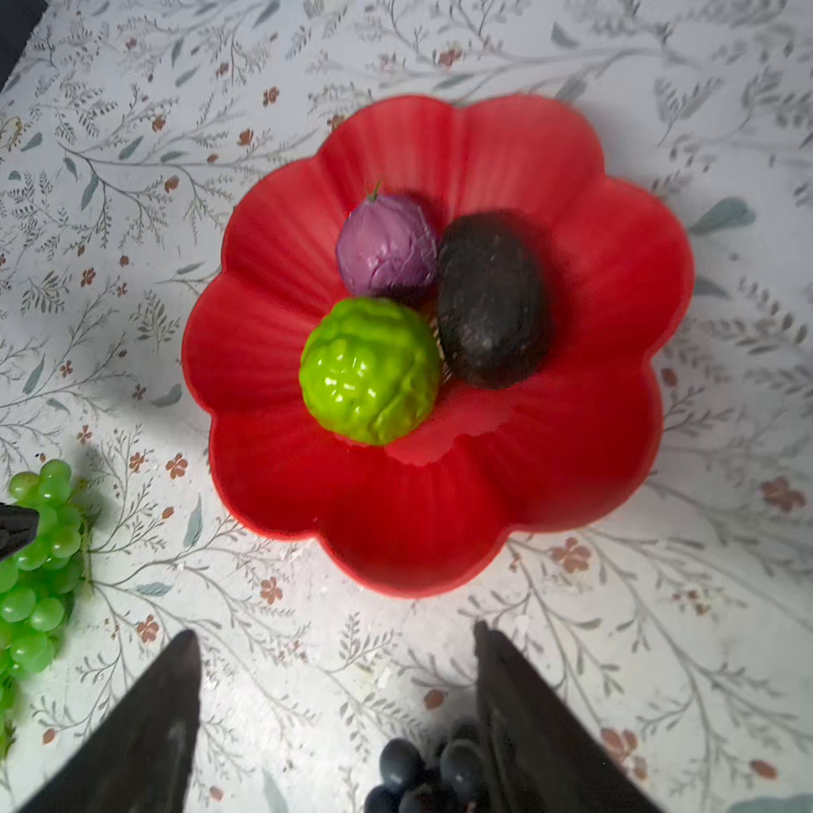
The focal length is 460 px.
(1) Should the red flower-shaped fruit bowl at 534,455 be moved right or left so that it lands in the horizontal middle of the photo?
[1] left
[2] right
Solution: [1] left
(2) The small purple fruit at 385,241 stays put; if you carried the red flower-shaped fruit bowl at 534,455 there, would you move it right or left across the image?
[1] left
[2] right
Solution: [1] left
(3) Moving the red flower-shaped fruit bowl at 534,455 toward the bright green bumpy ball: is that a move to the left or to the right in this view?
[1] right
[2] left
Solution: [2] left
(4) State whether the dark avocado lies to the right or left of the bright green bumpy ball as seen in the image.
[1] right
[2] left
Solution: [1] right
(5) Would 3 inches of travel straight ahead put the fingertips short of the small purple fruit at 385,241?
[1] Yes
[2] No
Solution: [1] Yes
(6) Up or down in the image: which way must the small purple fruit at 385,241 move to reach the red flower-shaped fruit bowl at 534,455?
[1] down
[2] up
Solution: [1] down
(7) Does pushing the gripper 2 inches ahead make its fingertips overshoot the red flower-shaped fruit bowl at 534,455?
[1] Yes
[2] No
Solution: [2] No
